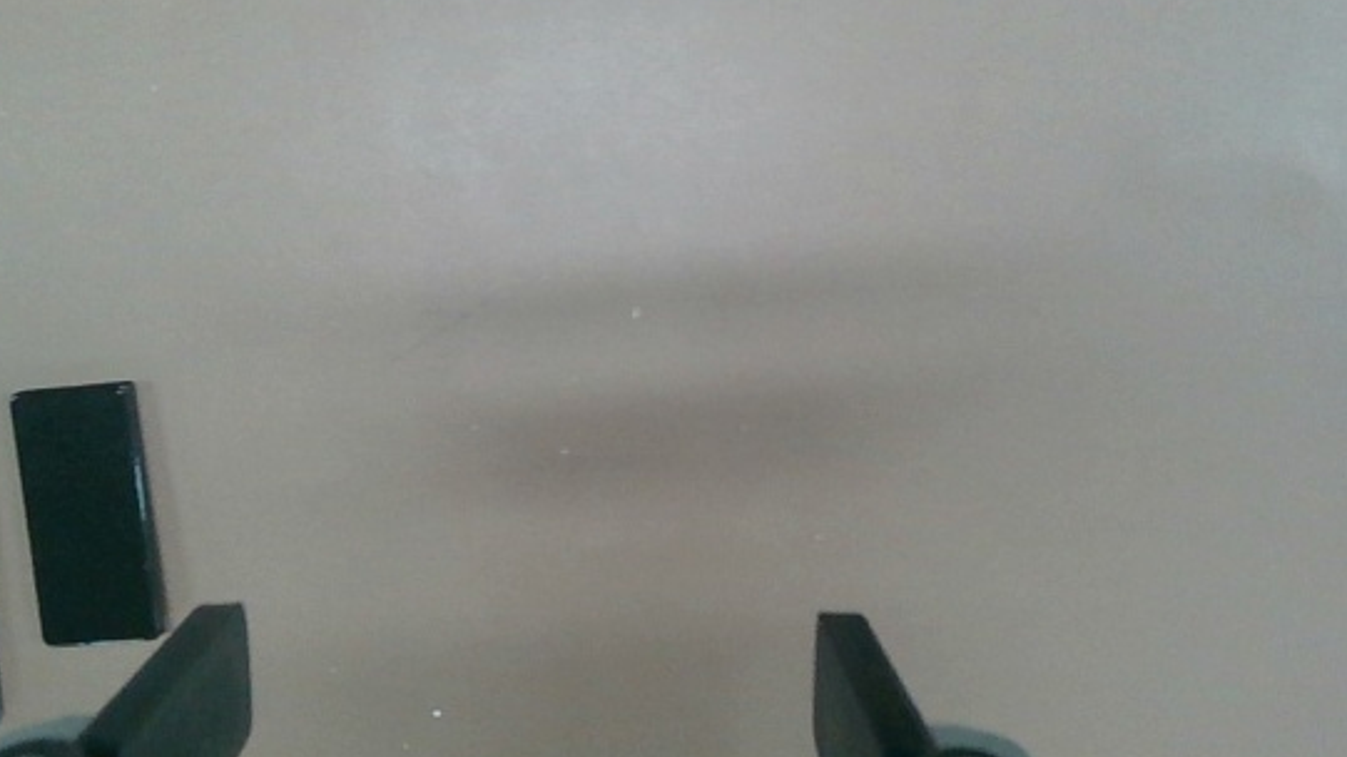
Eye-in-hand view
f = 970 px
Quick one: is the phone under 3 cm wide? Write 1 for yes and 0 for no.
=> 0
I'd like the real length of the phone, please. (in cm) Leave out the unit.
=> 15.7
